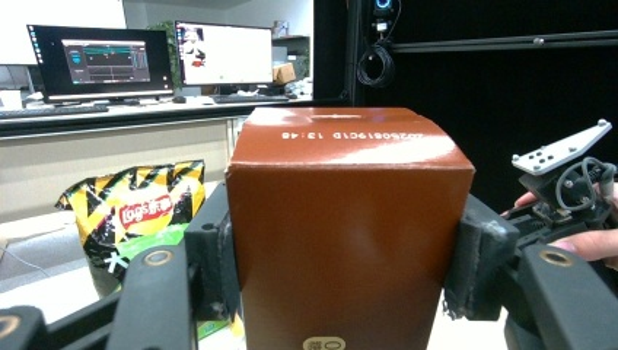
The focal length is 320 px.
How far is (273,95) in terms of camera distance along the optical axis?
2.061 meters

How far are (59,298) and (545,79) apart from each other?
1.299m

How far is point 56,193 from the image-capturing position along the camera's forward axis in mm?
1374

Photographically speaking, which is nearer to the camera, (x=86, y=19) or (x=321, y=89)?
(x=321, y=89)

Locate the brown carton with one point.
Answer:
[343, 225]

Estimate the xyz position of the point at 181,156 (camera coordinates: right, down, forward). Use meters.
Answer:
(-0.644, -0.098, 1.602)

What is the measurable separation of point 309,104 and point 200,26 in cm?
86.4

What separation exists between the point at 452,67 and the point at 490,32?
0.166 meters

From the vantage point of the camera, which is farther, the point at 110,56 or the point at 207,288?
the point at 110,56

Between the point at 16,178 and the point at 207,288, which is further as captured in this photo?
the point at 16,178

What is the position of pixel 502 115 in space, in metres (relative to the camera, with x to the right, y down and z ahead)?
(0.682, -0.212, 1.105)

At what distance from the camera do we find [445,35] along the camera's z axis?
47.34 inches

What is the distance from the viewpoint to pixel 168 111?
1.089m

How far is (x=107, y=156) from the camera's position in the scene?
4.677 feet

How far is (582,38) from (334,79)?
0.905 m

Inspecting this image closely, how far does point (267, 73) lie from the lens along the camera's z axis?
2.085m

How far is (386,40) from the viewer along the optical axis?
1.366 meters

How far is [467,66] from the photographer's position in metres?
1.165
